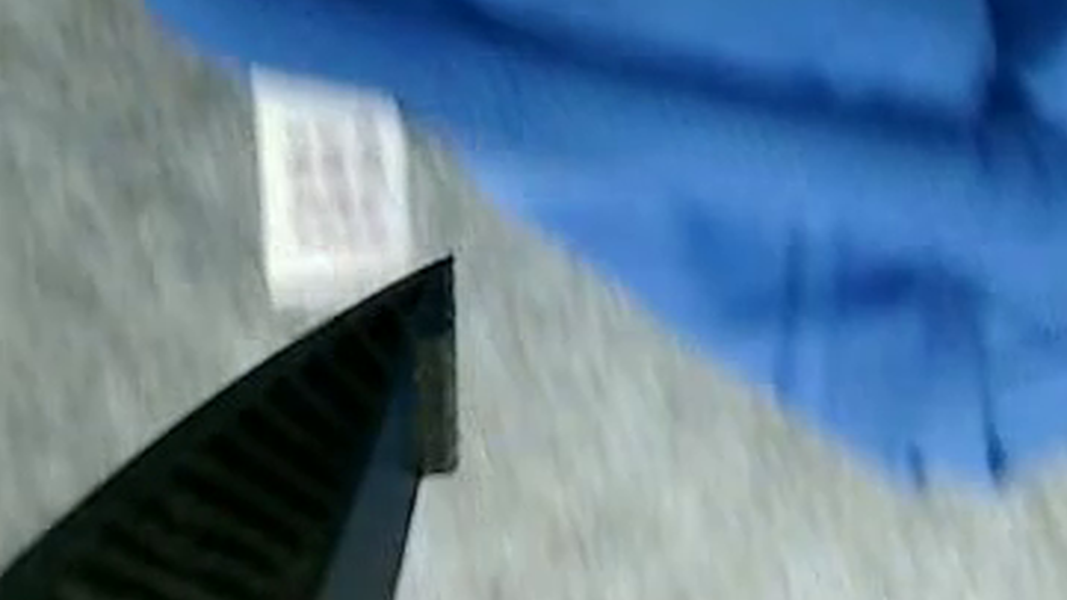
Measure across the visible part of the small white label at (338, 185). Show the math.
Actual span ≈ 1.8 cm
Endpoints: (262, 194), (408, 177)
Span in the image = √((408 - 262)² + (194 - 177)²) = 147 px
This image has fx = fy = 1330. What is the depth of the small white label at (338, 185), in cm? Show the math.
Depth = focal length · actual span / span in the image = 1330 · 1.8 / 147 = 16.3 cm
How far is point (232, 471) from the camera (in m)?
0.099
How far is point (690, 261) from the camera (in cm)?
15.9
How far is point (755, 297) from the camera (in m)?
0.159
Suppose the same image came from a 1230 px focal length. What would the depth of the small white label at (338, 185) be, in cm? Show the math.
Depth = focal length · actual span / span in the image = 1230 · 1.8 / 147 = 15.1 cm
